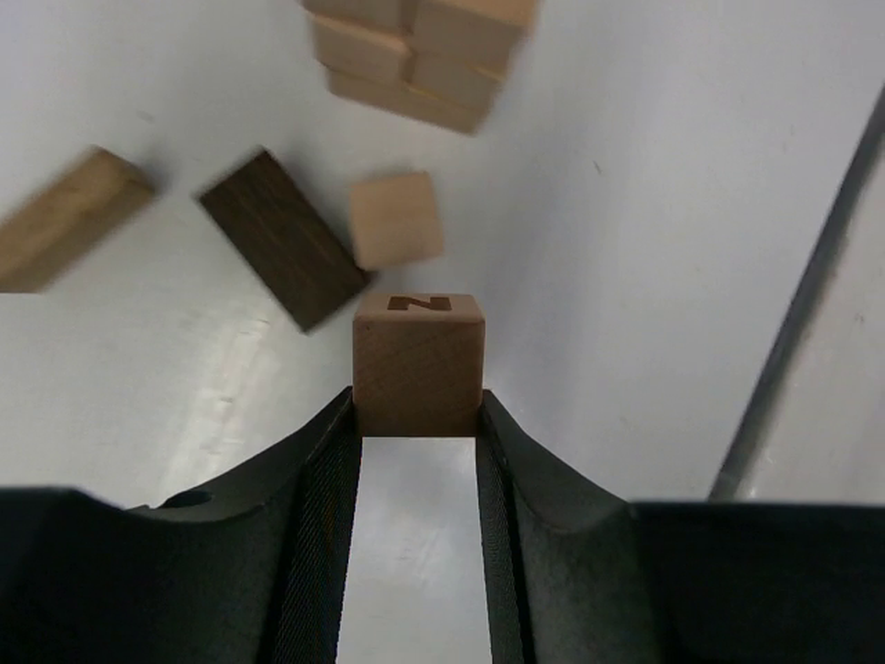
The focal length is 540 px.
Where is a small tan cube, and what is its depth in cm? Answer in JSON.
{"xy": [396, 217], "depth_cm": 18.4}
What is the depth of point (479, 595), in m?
0.232
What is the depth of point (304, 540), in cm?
8.7
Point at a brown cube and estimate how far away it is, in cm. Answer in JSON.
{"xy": [418, 367], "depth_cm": 12.6}
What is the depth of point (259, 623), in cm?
6.8
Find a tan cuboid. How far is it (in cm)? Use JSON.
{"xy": [69, 219], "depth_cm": 17.7}
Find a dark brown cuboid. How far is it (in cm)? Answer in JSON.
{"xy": [286, 238], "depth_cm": 18.0}
